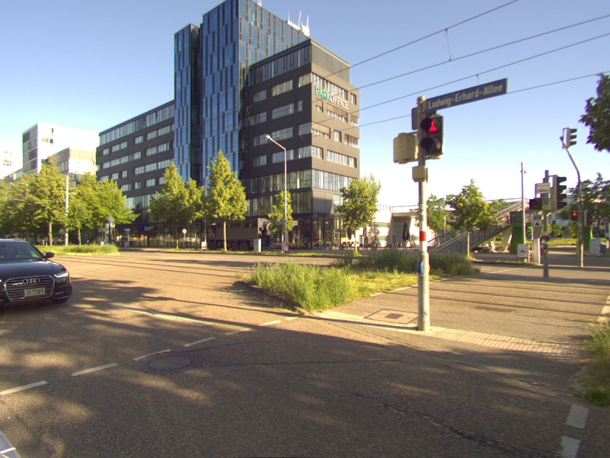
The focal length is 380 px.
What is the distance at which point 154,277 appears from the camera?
13493 mm

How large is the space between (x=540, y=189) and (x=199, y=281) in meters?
11.7

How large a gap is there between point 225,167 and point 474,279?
107 ft

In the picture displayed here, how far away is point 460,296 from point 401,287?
1.64 metres

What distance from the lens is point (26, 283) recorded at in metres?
7.71

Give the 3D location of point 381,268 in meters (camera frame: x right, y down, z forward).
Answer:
(2.98, 1.51, 15.17)

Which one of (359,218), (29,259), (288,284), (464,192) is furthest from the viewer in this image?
(359,218)

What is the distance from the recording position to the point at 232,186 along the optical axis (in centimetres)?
4189

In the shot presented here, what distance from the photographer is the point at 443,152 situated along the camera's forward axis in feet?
18.7

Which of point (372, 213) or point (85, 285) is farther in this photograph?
point (372, 213)

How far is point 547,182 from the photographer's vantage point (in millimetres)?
13260

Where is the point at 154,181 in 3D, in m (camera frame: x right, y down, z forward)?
(-31.38, -9.54, 77.07)

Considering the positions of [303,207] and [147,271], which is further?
[303,207]

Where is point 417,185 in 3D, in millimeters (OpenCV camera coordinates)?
(1681, -640, 5862)

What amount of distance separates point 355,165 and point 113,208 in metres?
39.9

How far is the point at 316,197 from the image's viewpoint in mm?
52919

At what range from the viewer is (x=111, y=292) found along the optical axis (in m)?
10.0

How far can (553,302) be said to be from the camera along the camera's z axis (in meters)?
8.23

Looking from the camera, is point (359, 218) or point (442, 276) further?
point (359, 218)

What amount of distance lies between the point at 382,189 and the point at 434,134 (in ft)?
244

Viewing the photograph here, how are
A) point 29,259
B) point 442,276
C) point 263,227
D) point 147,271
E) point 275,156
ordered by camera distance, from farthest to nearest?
1. point 275,156
2. point 263,227
3. point 147,271
4. point 442,276
5. point 29,259

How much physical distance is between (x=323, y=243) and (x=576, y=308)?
46935 mm

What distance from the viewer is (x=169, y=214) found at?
51836 millimetres
